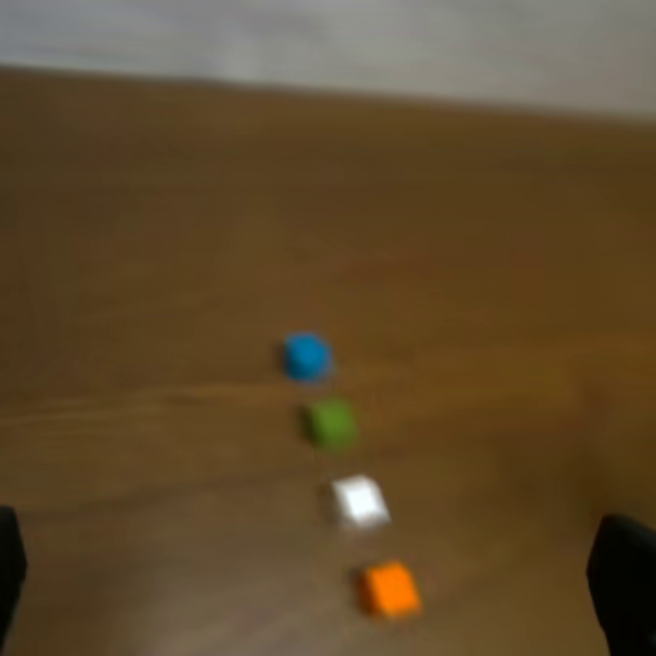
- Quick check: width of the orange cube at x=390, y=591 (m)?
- The orange cube at x=390, y=591: about 0.034 meters.
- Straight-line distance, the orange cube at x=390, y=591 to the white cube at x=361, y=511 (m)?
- Around 0.054 meters, point to point.
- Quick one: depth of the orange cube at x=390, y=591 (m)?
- Roughly 0.385 meters.
